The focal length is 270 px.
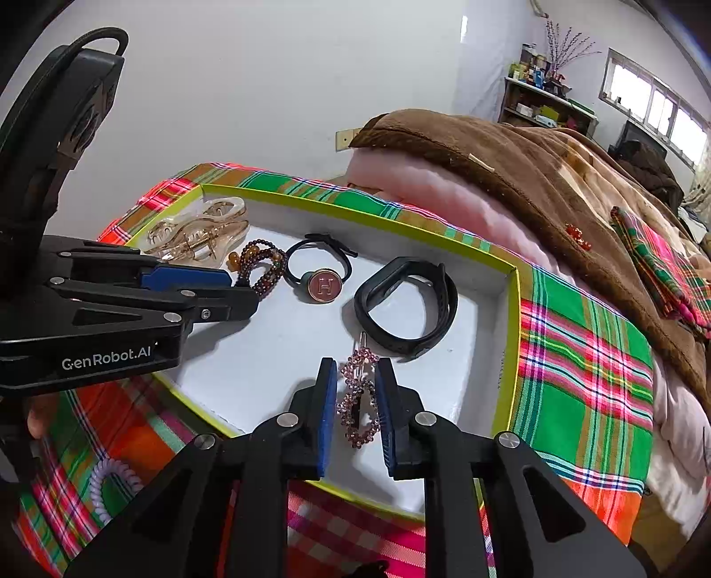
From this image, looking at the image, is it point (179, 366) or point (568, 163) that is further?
point (568, 163)

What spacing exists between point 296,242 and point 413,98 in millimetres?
1296

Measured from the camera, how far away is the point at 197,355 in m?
0.144

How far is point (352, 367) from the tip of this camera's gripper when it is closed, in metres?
0.009

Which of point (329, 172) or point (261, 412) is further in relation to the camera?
point (329, 172)

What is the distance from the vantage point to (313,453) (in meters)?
0.067

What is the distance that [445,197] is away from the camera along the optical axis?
0.315 metres

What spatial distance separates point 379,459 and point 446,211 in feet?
0.980

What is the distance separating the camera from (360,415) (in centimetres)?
12.5

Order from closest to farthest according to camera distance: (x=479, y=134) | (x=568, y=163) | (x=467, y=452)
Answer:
(x=467, y=452)
(x=479, y=134)
(x=568, y=163)

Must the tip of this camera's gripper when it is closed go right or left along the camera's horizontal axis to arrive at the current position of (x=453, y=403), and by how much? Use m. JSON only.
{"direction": "right", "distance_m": 0.052}

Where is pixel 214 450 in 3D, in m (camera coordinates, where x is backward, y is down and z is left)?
(-0.060, 0.042, 0.039)

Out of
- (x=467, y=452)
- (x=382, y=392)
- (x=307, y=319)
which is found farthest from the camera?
(x=307, y=319)

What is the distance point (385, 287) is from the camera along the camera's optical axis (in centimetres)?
16.2

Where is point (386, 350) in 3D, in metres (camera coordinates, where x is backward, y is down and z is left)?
(-0.150, 0.029, -0.018)

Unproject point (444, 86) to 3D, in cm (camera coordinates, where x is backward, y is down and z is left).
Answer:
(-109.1, -114.3, -48.8)

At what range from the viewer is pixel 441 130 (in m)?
0.342

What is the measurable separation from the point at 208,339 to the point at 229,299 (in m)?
0.039

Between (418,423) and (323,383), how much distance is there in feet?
0.123

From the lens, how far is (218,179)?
27.9cm

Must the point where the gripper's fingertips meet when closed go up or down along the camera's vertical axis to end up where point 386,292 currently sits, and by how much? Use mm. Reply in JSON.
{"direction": "up", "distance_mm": 40}

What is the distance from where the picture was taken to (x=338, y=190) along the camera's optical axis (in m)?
0.252

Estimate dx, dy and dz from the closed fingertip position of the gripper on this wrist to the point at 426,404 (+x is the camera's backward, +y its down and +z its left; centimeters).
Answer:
(-0.2, 1.9, -3.7)

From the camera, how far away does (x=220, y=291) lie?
128 mm

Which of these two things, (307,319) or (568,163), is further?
(568,163)

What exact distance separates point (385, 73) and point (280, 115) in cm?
51.7

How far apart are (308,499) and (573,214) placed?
495 millimetres
